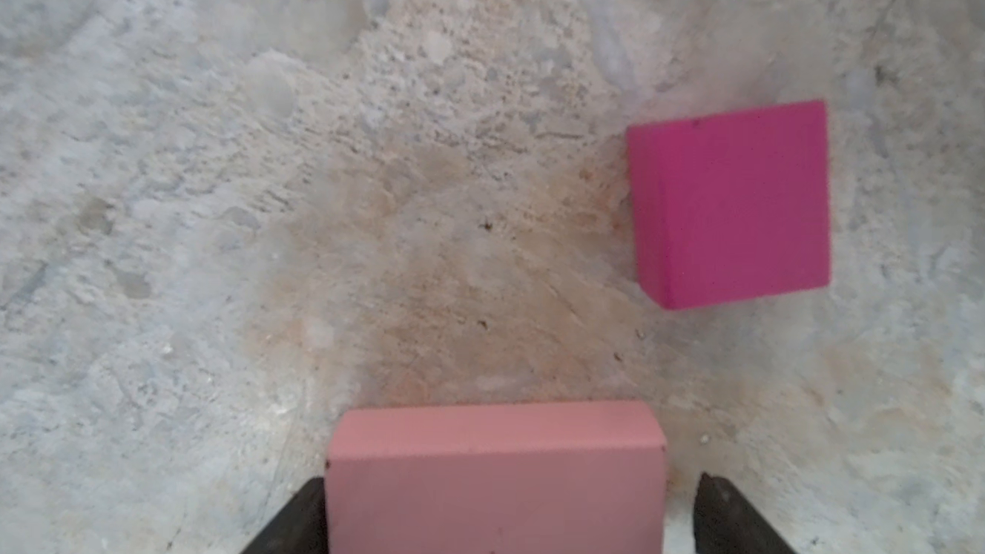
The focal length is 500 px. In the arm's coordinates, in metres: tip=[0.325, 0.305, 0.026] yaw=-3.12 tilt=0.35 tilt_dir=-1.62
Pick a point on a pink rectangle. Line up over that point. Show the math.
Pink rectangle: at (494, 505)
Going straight down, the gripper lands at: (509, 508)
Error right in the picture ≈ -0.003 m
Error up in the picture ≈ 0.005 m
Picture right, in the arm's axes = (cos(yaw), sin(yaw)) = (cos(-3.12), sin(-3.12)) = (-1.000, -0.022)
Picture up, in the arm's axes = (-sin(yaw), cos(yaw)) = (0.022, -1.000)
Move = error right × picture right + error up × picture up = -0.003 × (-1.000, -0.022) + 0.005 × (0.022, -1.000) = (0.003, -0.005) m
New position = tip + move = (0.325, 0.305) + (0.003, -0.005) = (0.328, 0.300) m
Distance to move = √(0.003² + (-0.005)²) = 0.006 m
Lined up already (within 0.02 m)? 0.006 < 0.02, so yes
